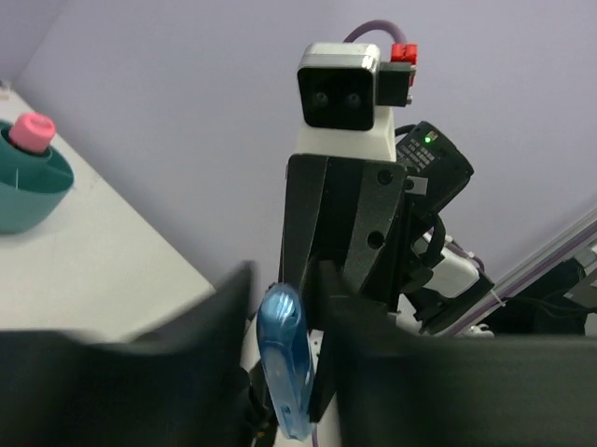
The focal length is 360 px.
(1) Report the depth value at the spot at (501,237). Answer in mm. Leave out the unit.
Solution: 732
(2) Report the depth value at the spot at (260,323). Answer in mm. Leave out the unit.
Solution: 103
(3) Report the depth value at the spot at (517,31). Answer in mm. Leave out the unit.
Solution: 633
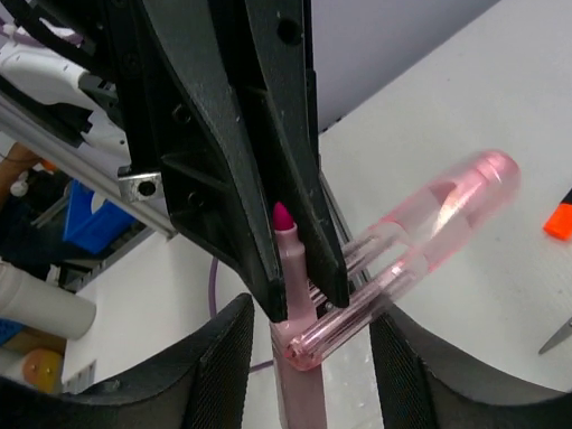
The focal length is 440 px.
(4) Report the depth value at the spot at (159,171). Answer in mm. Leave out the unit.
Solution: 162
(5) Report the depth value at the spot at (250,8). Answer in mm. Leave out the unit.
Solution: 129
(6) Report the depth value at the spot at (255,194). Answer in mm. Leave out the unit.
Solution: 109
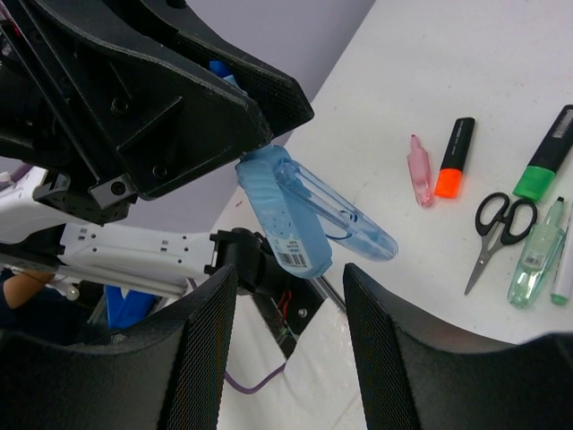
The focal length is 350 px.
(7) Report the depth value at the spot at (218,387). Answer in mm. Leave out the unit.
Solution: 111
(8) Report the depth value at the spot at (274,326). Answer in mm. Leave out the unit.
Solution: 579
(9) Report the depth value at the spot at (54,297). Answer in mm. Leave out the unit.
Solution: 1432
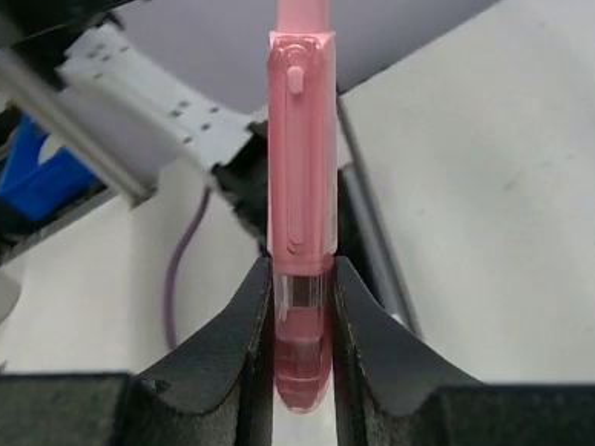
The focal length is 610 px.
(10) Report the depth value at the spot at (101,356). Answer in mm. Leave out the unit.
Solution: 678
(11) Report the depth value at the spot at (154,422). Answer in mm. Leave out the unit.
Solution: 43
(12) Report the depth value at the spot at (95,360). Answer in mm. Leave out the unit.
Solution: 679
